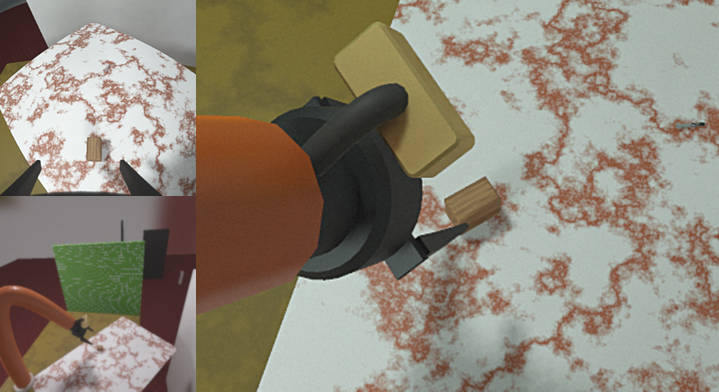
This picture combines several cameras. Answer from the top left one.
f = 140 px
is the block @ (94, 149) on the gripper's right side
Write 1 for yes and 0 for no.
1

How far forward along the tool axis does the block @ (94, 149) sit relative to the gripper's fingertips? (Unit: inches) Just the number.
2.8

